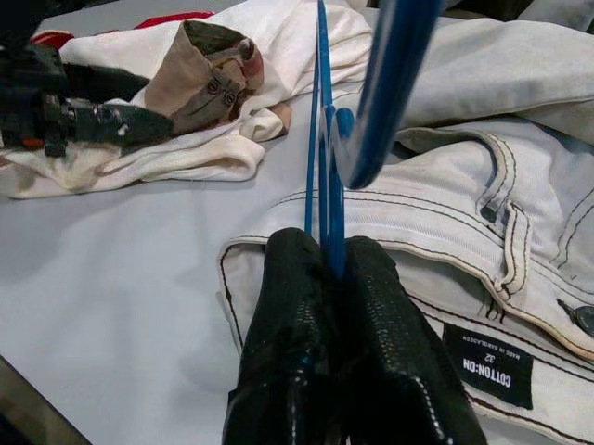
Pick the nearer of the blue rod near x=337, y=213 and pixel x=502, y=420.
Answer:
That's the blue rod near x=337, y=213.
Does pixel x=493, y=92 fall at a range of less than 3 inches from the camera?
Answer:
no
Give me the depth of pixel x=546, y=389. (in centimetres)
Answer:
Looks like 14 centimetres.
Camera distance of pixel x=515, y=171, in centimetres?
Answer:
About 19 centimetres from the camera.
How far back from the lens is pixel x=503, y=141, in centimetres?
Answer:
20 centimetres or so.
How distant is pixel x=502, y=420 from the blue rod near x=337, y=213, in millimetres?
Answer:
I'd say 113 millimetres.
